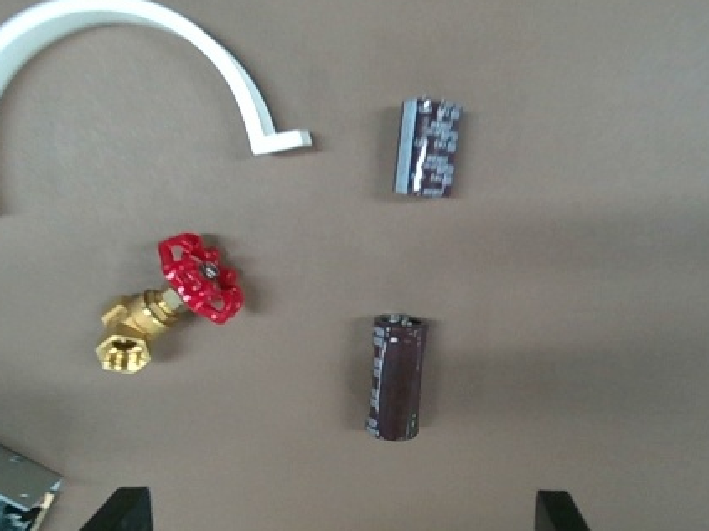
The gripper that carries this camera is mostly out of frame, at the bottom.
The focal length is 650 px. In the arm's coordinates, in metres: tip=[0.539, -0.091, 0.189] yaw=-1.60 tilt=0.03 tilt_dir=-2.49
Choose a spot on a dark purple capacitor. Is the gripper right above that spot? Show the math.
Dark purple capacitor: at (399, 335)
Where the gripper would land: (359, 352)
Gap right in the picture ≈ 0.021 m
Gap up in the picture ≈ 0.016 m
Picture right, in the arm's axes = (cos(yaw), sin(yaw)) = (cos(-1.60), sin(-1.60)) = (-0.029, -1.000)
Picture up, in the arm's axes = (-sin(yaw), cos(yaw)) = (1.000, -0.029)
Move = gap right × picture right + gap up × picture up = 0.021 × (-0.029, -1.000) + 0.016 × (1.000, -0.029) = (0.015, -0.021) m
New position = tip + move = (0.539, -0.091) + (0.015, -0.021) = (0.554, -0.112) m
Length of the move = √(0.015² + (-0.021)²) = 0.026 m
Lined up (within 0.02 m)? 0.026 ≥ 0.02, so no
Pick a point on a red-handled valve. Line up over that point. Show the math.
Red-handled valve: at (205, 285)
Where the gripper would land: (359, 352)
Gap right in the picture ≈ -0.072 m
Gap up in the picture ≈ 0.045 m
Picture right, in the arm's axes = (cos(yaw), sin(yaw)) = (cos(-1.60), sin(-1.60)) = (-0.029, -1.000)
Picture up, in the arm's axes = (-sin(yaw), cos(yaw)) = (1.000, -0.029)
Move = gap right × picture right + gap up × picture up = -0.072 × (-0.029, -1.000) + 0.045 × (1.000, -0.029) = (0.047, 0.071) m
New position = tip + move = (0.539, -0.091) + (0.047, 0.071) = (0.586, -0.020) m
Length of the move = √(0.047² + 0.071²) = 0.085 m
Lined up already (within 0.02 m)? 0.085 ≥ 0.02, so no
